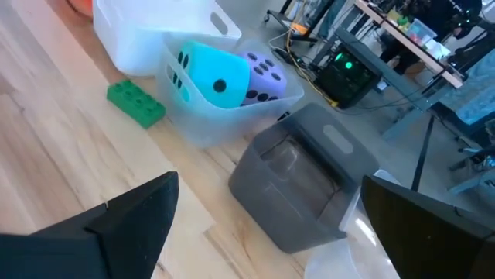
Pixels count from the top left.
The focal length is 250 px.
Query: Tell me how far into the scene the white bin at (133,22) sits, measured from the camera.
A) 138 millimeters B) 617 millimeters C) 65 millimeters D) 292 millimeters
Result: D
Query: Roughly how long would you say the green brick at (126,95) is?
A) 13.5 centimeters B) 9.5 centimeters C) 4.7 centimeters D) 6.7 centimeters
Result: D
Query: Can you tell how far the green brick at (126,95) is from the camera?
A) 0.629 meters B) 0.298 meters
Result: B
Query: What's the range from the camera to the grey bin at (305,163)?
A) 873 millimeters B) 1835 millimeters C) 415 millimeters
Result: C
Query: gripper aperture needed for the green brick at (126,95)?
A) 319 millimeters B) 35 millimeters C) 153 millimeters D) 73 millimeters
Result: B
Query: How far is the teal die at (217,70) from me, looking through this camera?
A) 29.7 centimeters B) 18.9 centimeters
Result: A
